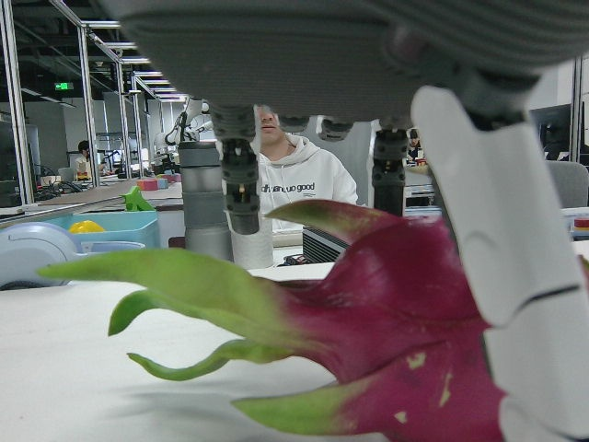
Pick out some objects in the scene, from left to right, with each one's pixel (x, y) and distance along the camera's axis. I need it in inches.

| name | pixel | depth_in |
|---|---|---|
| yellow object | [86, 226] | 29.2 |
| green plastic toy | [134, 202] | 42.3 |
| light blue plastic bin | [142, 226] | 32.5 |
| gray cylindrical container | [207, 231] | 25.3 |
| white paper roll | [255, 250] | 30.1 |

